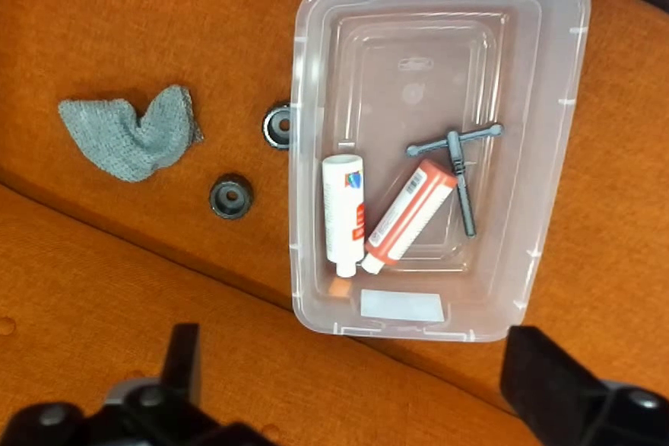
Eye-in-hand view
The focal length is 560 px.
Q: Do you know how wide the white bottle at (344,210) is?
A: 5.3 cm
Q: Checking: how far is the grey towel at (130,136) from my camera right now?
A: 72.1 cm
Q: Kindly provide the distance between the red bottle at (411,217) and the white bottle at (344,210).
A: 8.7 cm
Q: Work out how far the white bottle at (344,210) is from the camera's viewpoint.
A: 73.9 cm
